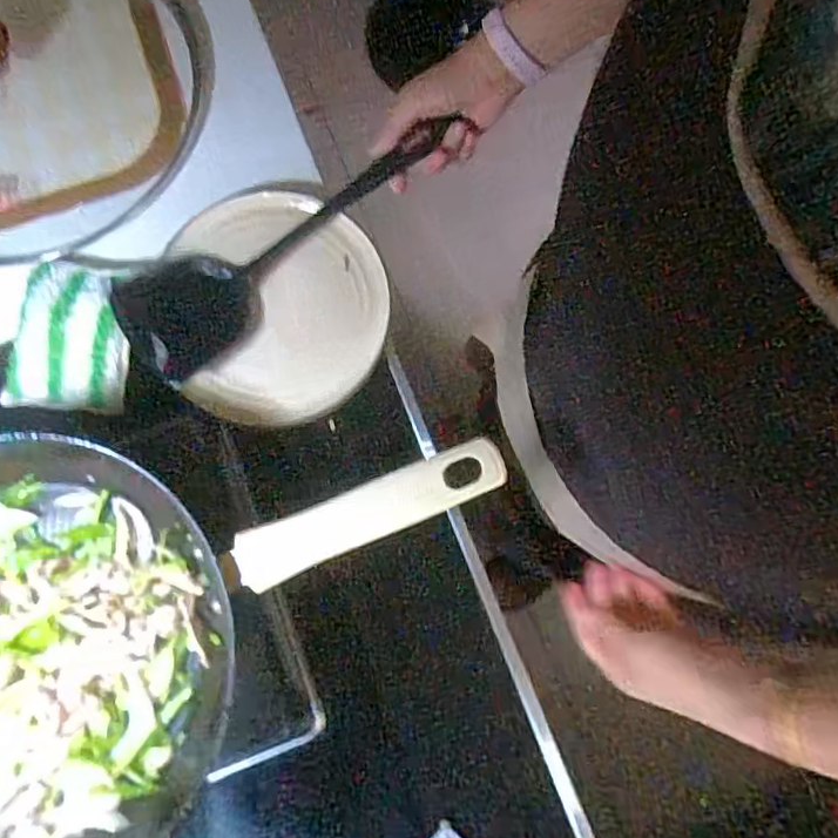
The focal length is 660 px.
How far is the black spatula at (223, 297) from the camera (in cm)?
54.5
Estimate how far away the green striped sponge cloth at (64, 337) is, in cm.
52.8
